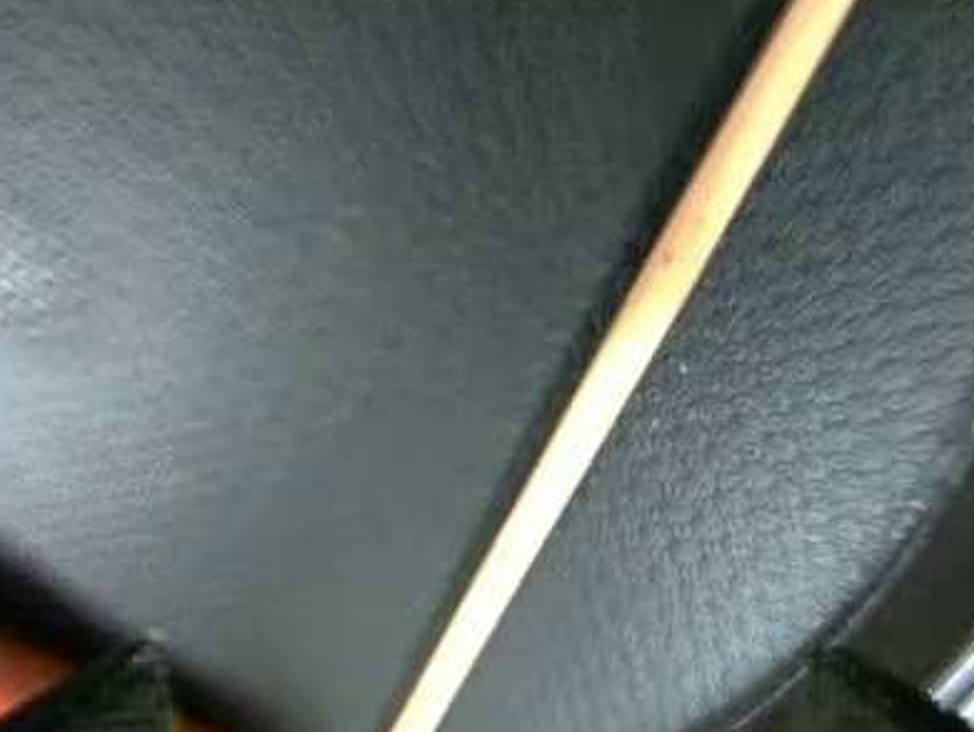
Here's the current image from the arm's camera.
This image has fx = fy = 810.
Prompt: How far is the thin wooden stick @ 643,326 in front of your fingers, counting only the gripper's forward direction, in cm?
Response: The forward distance from the fingertips along the gripper's pointing direction to the thin wooden stick @ 643,326 is 5.3 centimetres.

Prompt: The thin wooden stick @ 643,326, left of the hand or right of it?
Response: Relative to my fingers, the thin wooden stick @ 643,326 is on my right.

